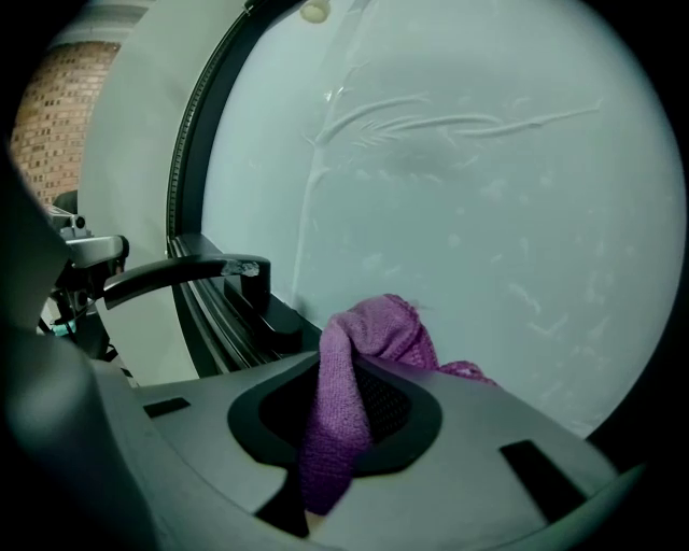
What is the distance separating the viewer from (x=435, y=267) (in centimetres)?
9.9

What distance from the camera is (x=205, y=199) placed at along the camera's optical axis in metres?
0.323

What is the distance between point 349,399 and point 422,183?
0.454ft

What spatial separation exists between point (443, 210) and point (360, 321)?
0.091 m

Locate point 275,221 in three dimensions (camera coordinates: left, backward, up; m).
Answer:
(0.081, -0.175, 0.061)

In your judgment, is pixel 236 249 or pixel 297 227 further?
pixel 236 249

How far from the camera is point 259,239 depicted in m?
0.197

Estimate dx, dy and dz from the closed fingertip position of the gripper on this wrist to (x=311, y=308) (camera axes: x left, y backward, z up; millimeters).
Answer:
(28, -59, 17)

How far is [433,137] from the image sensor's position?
82mm

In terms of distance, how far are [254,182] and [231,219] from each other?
9.0 cm

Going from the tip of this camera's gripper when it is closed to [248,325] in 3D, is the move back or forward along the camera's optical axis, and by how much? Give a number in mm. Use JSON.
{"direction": "forward", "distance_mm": 25}

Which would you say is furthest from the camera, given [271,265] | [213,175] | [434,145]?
[213,175]

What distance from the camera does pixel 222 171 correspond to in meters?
0.251

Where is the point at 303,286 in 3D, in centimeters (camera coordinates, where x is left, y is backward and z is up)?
(4.4, -16.6, -1.4)

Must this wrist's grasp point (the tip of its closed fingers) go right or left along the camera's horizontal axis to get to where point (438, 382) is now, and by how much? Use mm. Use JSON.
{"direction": "right", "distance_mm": 49}

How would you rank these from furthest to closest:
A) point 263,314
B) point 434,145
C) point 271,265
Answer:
point 271,265
point 263,314
point 434,145

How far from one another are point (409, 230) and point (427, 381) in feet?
0.294

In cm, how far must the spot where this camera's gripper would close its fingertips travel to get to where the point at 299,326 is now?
3.8

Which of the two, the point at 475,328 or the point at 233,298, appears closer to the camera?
the point at 475,328

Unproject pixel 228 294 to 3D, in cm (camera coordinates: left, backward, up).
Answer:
(12.3, -15.0, -2.2)

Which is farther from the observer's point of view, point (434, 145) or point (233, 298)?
point (233, 298)

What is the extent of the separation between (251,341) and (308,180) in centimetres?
15.5

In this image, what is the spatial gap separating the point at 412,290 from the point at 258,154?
25.2cm

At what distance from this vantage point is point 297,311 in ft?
0.583

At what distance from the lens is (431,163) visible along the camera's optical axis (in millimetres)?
88

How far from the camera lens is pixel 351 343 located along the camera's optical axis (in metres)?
0.103

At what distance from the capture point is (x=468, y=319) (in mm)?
91
